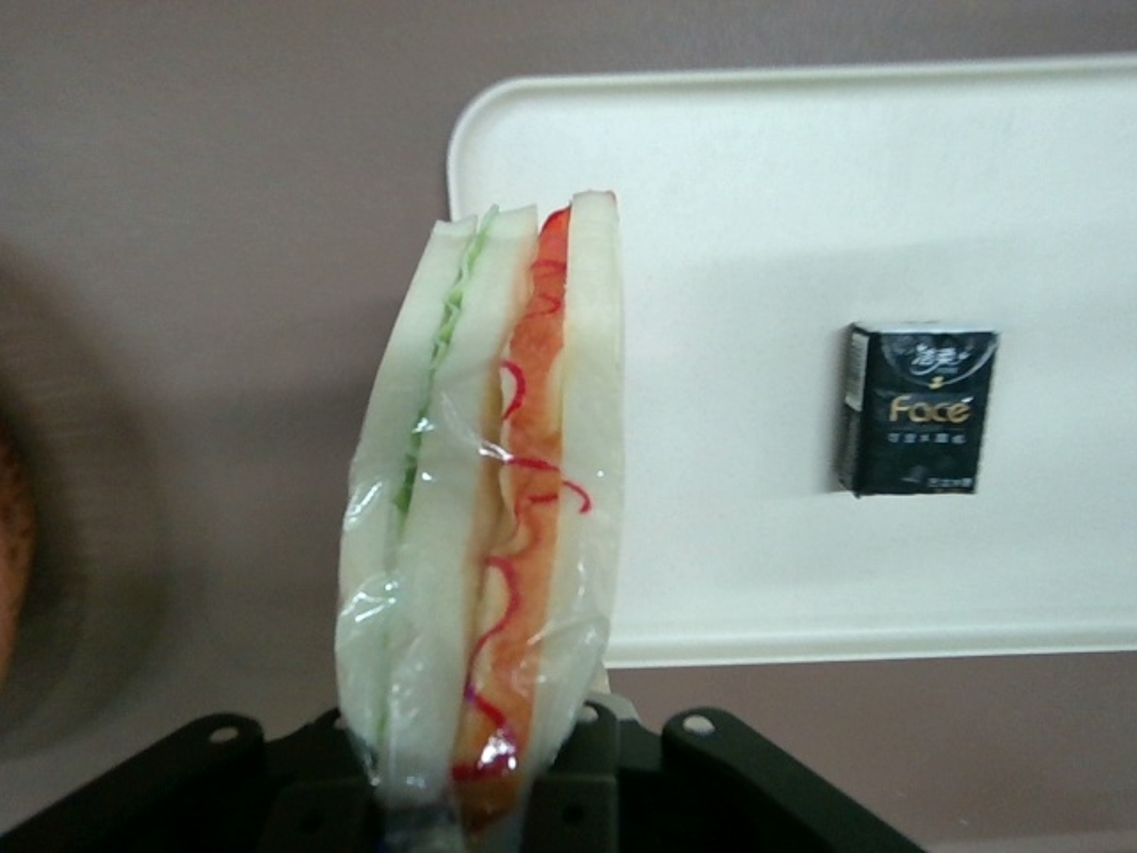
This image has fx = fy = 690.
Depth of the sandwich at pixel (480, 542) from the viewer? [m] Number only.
0.108
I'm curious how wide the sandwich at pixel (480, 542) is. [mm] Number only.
45
